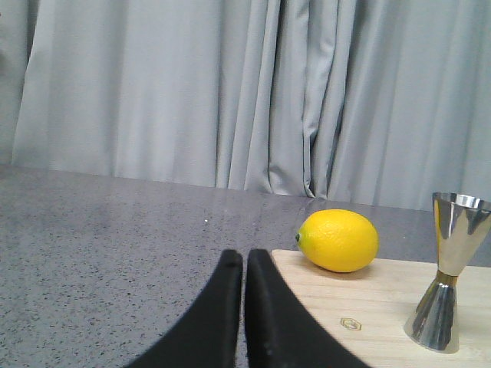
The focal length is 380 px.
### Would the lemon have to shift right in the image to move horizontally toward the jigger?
yes

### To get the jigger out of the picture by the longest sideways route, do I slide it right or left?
left

